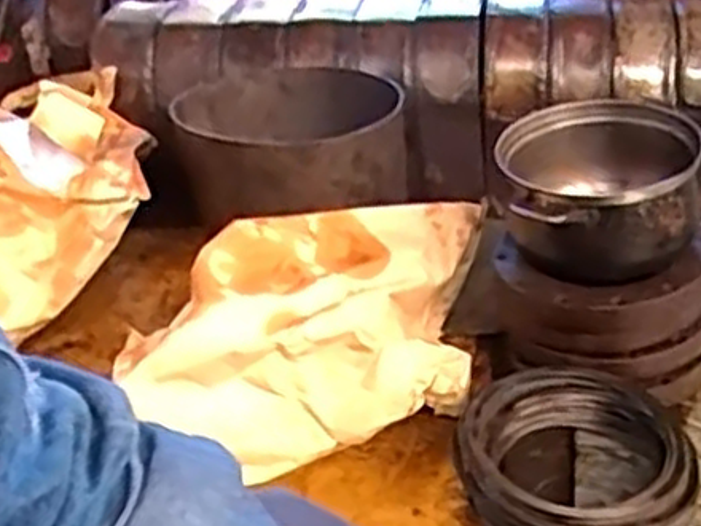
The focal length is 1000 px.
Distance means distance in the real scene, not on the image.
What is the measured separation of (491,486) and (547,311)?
0.621 ft

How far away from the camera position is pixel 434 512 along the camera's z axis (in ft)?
3.175

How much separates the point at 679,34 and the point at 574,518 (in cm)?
65.1

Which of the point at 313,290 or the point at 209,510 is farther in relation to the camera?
the point at 313,290

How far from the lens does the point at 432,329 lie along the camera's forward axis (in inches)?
44.62

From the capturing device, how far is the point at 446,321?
1.150 metres

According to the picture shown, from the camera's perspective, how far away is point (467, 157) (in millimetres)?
1309

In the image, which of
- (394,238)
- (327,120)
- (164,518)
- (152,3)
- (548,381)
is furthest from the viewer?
(152,3)

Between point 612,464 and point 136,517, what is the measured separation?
69.1 centimetres

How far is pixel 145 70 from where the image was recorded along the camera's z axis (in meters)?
1.384

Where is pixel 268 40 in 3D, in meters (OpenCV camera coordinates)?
(-0.098, -0.285, 1.353)

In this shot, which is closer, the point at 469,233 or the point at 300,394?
the point at 300,394

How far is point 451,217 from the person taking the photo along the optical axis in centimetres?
110.2

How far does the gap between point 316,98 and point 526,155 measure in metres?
0.293

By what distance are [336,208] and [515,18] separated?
1.293 feet

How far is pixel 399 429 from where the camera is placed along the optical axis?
1.047 metres

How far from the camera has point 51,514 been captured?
1.009 feet

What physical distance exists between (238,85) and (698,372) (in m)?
0.667

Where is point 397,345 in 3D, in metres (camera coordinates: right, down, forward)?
(0.046, 0.078, 0.966)

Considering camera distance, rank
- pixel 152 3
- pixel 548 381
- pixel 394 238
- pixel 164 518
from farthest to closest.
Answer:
pixel 152 3 > pixel 394 238 > pixel 548 381 > pixel 164 518

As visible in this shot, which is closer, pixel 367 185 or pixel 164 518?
pixel 164 518

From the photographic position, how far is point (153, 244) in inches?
55.10

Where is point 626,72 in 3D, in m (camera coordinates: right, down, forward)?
(0.350, -0.244, 1.244)
